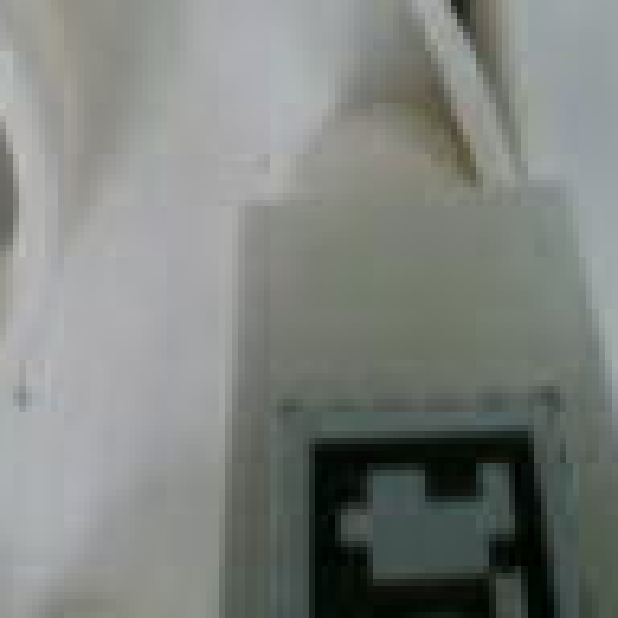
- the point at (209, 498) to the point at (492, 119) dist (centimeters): 5.2
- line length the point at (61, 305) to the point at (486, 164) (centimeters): 5.7
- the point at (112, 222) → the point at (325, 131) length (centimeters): 2.8
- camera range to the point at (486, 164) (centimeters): 11.1
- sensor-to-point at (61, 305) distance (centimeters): 13.3
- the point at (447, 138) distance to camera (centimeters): 12.5
